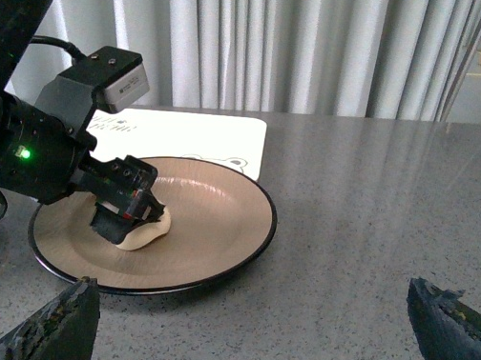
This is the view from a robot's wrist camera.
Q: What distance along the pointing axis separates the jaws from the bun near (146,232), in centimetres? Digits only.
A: 20.3
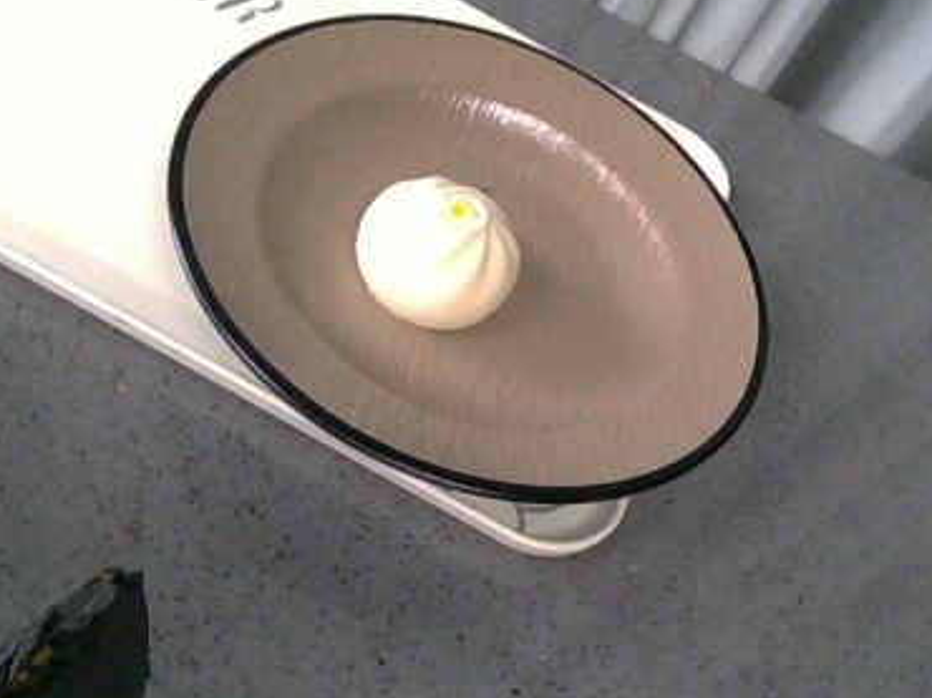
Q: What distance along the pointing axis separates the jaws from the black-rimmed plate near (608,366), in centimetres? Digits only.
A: 24.1
